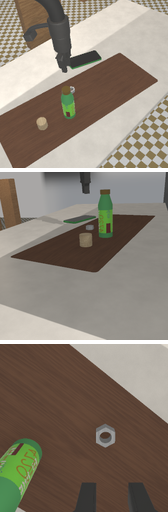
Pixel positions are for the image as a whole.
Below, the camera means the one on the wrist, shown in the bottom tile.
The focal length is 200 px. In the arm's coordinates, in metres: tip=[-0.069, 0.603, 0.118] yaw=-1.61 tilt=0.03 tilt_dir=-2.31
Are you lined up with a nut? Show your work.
Nut: pixel (105, 440)
Spot straight below the gripper: (104, 431)
Offset right in the picture ≈ 0.002 m
Offset up in the picture ≈ -0.017 m
Picture right, in the arm's axes = (cos(yaw), sin(yaw)) = (cos(-1.61), sin(-1.61)) = (-0.039, -0.999)
Picture up, in the arm's axes = (-sin(yaw), cos(yaw)) = (0.999, -0.039)
Move = offset right * picture right + offset up * picture up = 0.002 * (-0.039, -0.999) + (-0.017) * (0.999, -0.039) = (-0.017, -0.001) m
Goal = tip + move = (-0.069, 0.603) + (-0.017, -0.001) = (-0.086, 0.602) m
Length of the move = sqrt((-0.017)^2 + (-0.001)^2) = 0.017 m
Lined up (within 0.02 m)? 0.017 < 0.02, so yes
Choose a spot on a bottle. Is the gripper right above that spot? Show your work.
Bottle: pixel (2, 487)
Spot straight below the gripper: (104, 431)
Offset right in the picture ≈ -0.098 m
Offset up in the picture ≈ -0.019 m
Picture right, in the arm's axes = (cos(yaw), sin(yaw)) = (cos(-1.61), sin(-1.61)) = (-0.039, -0.999)
Picture up, in the arm's axes = (-sin(yaw), cos(yaw)) = (0.999, -0.039)
Move = offset right * picture right + offset up * picture up = -0.098 * (-0.039, -0.999) + (-0.019) * (0.999, -0.039) = (-0.015, 0.099) m
Goal = tip + move = (-0.069, 0.603) + (-0.015, 0.099) = (-0.084, 0.702) m
Length of the move = sqrt((-0.015)^2 + 0.099^2) = 0.100 m
Lined up (within 0.02 m)? 0.100 >= 0.02, so no
